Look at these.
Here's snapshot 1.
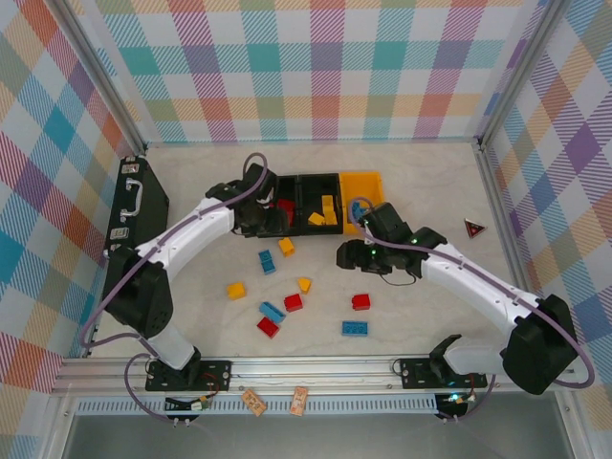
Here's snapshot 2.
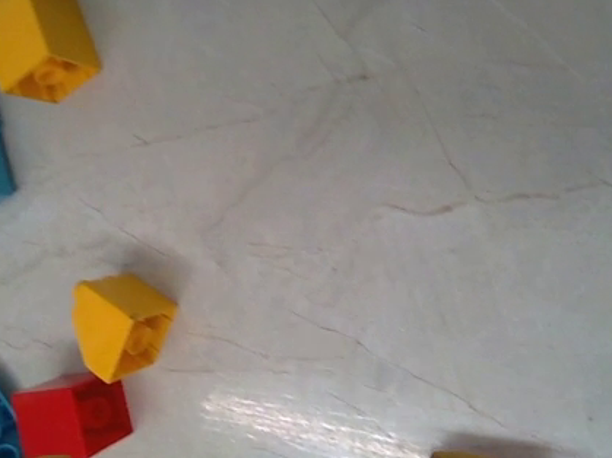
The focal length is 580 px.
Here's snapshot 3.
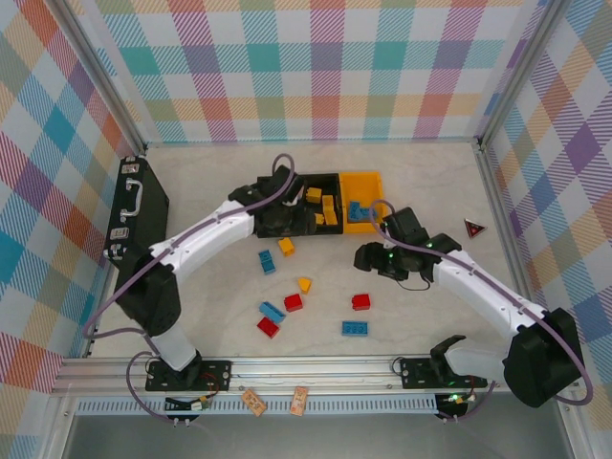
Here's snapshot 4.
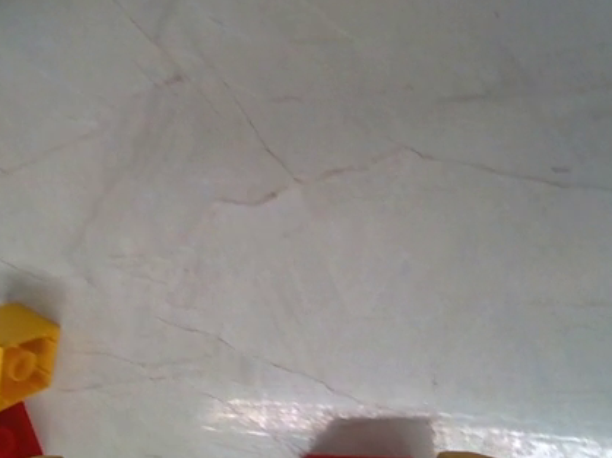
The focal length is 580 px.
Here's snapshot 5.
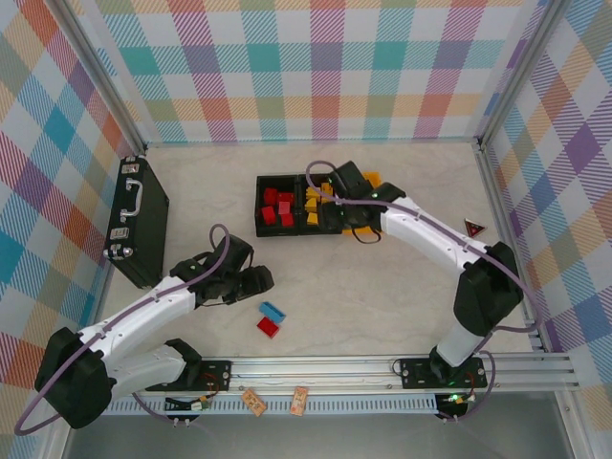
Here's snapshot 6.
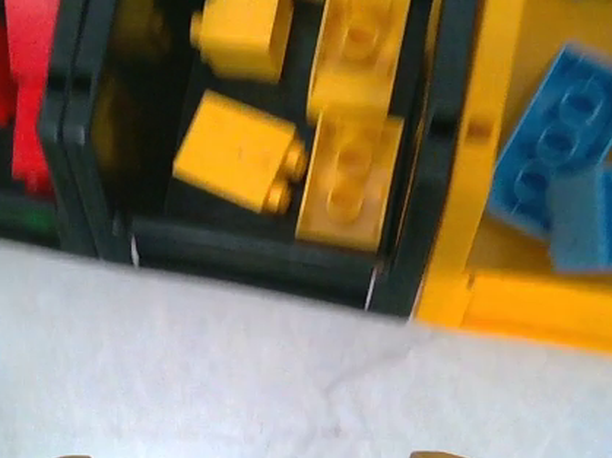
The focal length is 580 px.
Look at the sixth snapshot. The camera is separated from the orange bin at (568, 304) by 19 cm.
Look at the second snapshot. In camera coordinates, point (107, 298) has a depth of 22 cm.
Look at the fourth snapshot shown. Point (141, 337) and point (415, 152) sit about 13 cm from each other.
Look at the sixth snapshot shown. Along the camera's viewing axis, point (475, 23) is 17 cm out.
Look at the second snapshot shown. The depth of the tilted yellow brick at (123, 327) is 21 cm.
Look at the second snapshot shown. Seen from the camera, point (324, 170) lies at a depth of 22 cm.
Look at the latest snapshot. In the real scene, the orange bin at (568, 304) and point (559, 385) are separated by 5 cm, point to point.
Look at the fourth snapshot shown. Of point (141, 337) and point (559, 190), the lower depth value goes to point (559, 190).
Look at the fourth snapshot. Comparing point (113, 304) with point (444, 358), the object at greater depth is point (113, 304).
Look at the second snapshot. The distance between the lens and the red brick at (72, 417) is 23 cm.
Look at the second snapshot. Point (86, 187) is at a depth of 26 cm.
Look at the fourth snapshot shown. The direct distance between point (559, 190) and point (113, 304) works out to 16 cm.
